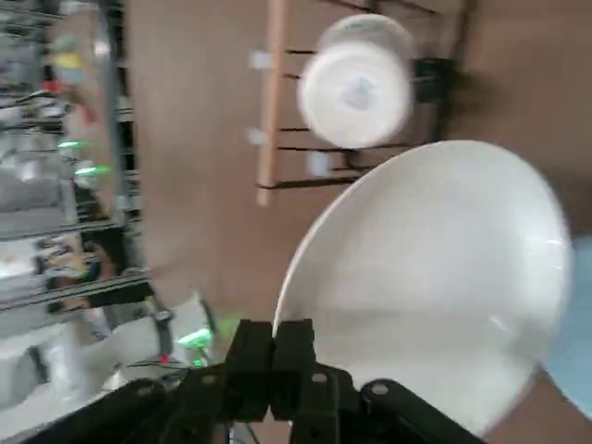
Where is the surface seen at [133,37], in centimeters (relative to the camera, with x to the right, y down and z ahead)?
(-58.1, -66.3, 124.7)

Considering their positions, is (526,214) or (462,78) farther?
(462,78)

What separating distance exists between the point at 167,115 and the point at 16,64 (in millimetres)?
3096

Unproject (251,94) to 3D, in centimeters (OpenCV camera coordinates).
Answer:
(-9.0, -24.7, 67.2)

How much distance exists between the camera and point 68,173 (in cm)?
255.8

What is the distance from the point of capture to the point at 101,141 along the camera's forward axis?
6.878ft

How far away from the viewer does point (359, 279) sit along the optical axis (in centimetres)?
17.5

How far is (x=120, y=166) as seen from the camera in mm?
1915

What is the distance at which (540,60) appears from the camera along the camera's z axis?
0.973 feet

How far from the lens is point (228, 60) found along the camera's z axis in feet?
2.366

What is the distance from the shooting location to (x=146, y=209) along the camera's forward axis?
1466mm

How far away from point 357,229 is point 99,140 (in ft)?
7.719

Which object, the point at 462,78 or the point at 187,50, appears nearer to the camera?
the point at 462,78

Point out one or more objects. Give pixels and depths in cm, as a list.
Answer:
- broad white IKEA plate (434, 278): 18.9 cm

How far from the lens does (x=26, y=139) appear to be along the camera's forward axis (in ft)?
9.121

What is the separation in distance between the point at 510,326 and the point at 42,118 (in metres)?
3.504

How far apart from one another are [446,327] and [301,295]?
0.095 meters

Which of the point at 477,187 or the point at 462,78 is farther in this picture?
the point at 462,78
